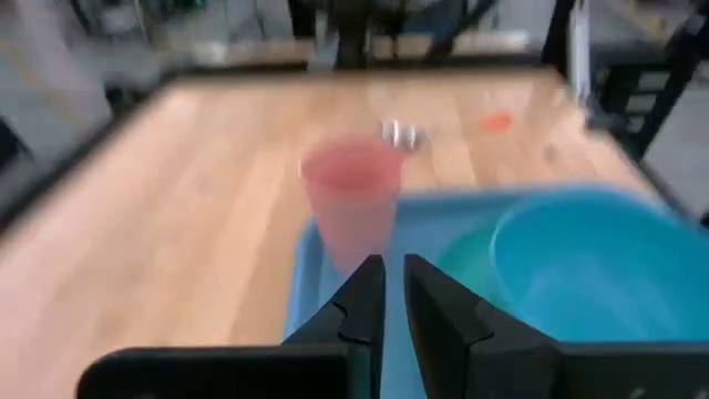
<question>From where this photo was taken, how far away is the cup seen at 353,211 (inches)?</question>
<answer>9.9</answer>
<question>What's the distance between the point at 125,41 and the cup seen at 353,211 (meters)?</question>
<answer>4.379</answer>
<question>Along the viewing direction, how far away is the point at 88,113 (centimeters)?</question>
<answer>246.1</answer>
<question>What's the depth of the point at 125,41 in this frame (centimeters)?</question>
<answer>357.6</answer>
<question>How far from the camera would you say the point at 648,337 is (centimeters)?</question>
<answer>24.1</answer>
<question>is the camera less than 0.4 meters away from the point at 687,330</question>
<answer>Yep.</answer>
